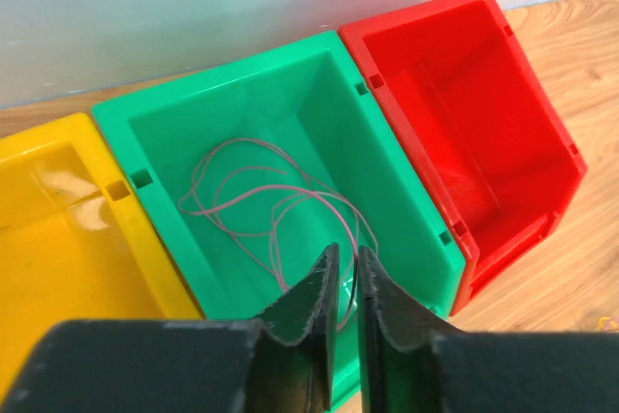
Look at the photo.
Query: gripper axis vs the red bin seen at <437, 52>: inside 5 centimeters? Reply YES or NO.
Result: NO
Query: Distance the end effector must still advance to draw even with the red bin seen at <437, 52>? Answer in a sentence.
Result: The gripper's remaining advance to be level with the red bin seen at <437, 52> is 18.6 centimeters.
